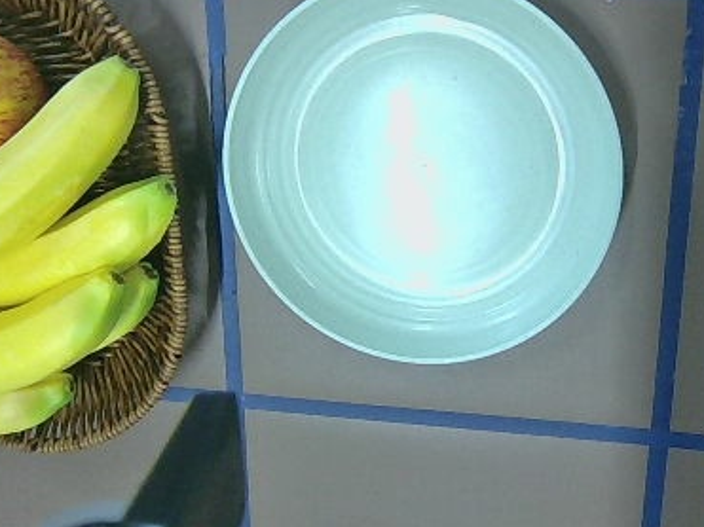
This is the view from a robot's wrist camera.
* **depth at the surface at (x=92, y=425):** 51.4 centimeters.
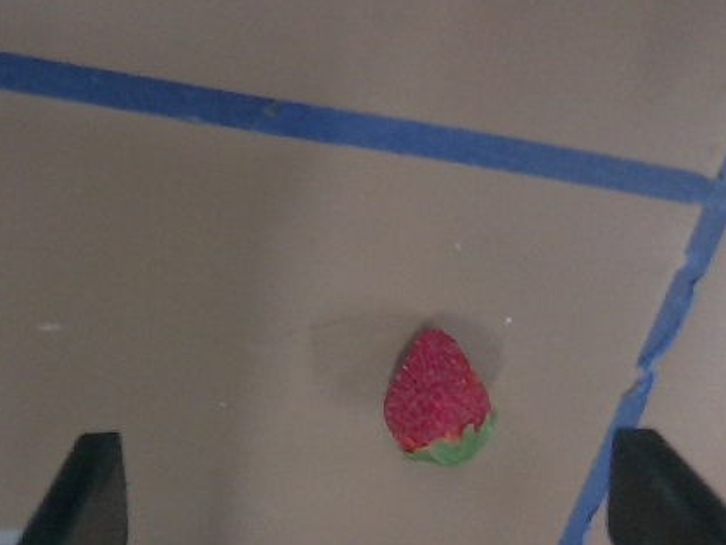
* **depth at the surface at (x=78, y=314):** 23.2 centimeters.
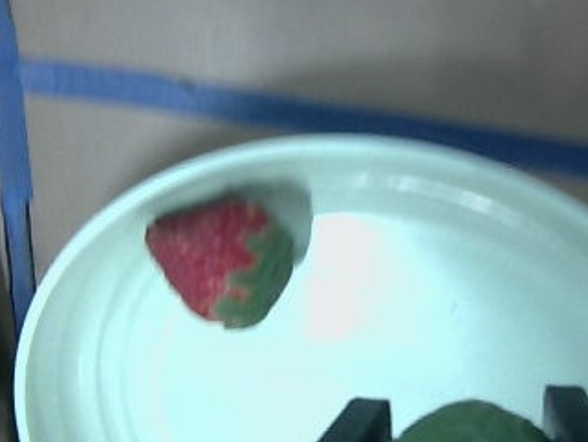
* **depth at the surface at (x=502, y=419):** 14.3 centimeters.
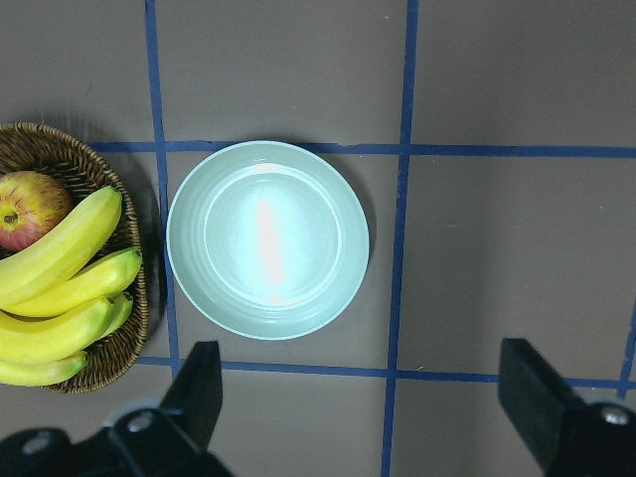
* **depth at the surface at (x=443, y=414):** 50.6 centimeters.
